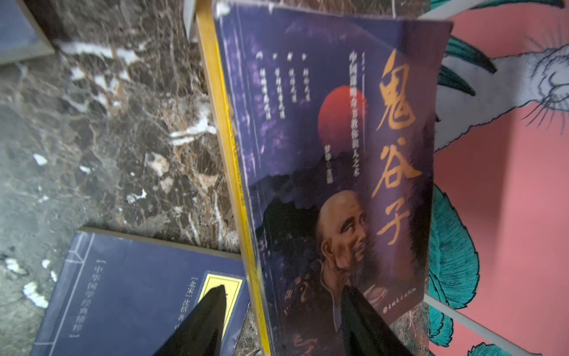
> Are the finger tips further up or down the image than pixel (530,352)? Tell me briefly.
In the image, the finger tips appear further up.
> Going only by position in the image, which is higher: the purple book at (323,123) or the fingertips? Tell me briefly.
In the image, the purple book at (323,123) appears higher than the fingertips.
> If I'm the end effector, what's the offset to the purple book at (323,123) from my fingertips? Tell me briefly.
0.025 m right, 0.065 m up and 0.055 m forward in the hand's frame.
